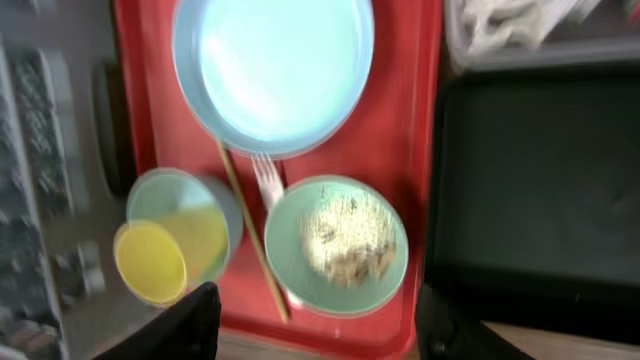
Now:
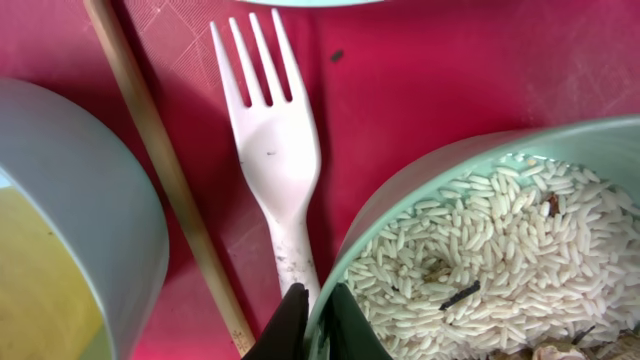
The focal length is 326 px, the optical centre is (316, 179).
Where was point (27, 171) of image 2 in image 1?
[211, 194]
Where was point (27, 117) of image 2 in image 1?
[208, 182]
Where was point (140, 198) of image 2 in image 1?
[233, 205]
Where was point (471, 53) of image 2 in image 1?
[325, 158]
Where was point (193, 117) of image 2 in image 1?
[249, 180]
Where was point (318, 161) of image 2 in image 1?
[285, 192]
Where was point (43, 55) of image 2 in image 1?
[207, 163]
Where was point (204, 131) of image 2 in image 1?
[252, 184]
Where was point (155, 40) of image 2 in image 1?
[238, 158]
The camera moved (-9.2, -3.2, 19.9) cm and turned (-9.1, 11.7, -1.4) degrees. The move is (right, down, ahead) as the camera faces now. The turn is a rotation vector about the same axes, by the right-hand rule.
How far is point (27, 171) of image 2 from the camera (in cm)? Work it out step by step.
In image 1: (211, 194)
Lens distortion: small
With the camera's turn undone = (211, 194) rotated by (9.1, -11.7, 1.4) degrees = (130, 137)
Disparity in x = 130 − 27 = 103 px
Pixels from centre = 130 − 316 = -186 px
Depth = (focal length × move right − pixels from centre × move ahead) / disparity = (326 × (-9.2) − (-186) × 19.9) / 103 = (-2999.2 − (-3701.4)) / 103 = 702.2 / 103 = 6.8 cm
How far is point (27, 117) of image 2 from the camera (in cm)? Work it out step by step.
In image 1: (208, 182)
Lens distortion: small
With the camera's turn undone = (208, 182) rotated by (9.1, -11.7, 1.4) degrees = (126, 124)
Disparity in x = 126 − 27 = 99 px
Pixels from centre = 126 − 316 = -190 px
Depth = (focal length × move right − pixels from centre × move ahead) / disparity = (326 × (-9.2) − (-190) × 19.9) / 99 = (-2999.2 − (-3781)) / 99 = 781.8 / 99 = 7.9 cm
